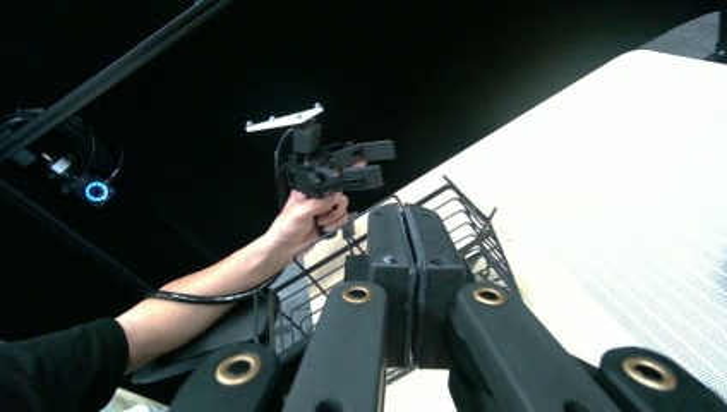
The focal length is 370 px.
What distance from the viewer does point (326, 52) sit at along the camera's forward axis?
1054 mm

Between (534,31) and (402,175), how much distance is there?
0.617m

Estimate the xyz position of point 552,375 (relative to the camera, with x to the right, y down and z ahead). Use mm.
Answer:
(26, 23, 51)

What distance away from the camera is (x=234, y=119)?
109.8 centimetres

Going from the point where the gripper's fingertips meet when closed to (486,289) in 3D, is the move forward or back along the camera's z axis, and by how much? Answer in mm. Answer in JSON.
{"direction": "back", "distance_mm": 42}

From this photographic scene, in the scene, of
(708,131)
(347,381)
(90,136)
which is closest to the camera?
(347,381)

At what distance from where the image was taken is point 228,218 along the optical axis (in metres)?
1.262

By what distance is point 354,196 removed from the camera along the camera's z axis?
4.117 ft

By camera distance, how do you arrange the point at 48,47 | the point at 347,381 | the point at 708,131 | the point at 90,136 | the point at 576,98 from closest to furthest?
the point at 347,381
the point at 708,131
the point at 576,98
the point at 48,47
the point at 90,136

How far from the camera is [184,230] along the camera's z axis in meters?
1.265

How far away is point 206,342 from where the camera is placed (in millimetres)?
498

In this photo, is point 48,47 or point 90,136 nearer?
point 48,47

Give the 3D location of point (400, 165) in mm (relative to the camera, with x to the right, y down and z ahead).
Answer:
(128, -138, 1286)

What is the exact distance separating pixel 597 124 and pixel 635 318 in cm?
28.1

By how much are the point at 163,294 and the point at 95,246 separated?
0.781 metres

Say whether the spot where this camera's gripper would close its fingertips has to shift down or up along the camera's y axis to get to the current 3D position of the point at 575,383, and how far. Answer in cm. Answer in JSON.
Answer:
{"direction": "down", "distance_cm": 1.7}

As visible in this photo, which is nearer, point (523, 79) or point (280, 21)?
point (280, 21)

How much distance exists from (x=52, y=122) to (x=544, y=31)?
141.4 centimetres

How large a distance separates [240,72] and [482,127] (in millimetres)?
804

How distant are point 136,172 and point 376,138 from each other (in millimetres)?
743

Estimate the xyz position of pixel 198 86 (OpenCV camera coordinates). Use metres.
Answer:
(-0.458, -0.330, 1.030)

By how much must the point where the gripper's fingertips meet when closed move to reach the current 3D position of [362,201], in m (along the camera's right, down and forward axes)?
(-0.010, -0.020, 1.163)

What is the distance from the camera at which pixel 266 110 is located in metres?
1.103

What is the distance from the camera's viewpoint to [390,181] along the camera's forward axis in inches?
51.11

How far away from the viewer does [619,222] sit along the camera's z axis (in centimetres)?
37.2

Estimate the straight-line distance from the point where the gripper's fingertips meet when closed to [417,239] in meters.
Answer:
0.026
